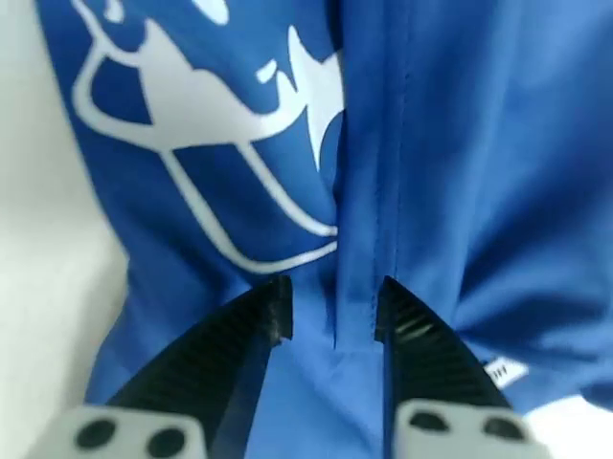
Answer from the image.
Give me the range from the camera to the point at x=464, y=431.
7.3cm
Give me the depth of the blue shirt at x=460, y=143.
13.1cm
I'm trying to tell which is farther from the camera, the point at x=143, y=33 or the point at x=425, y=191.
the point at x=425, y=191
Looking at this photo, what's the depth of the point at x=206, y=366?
9.3cm
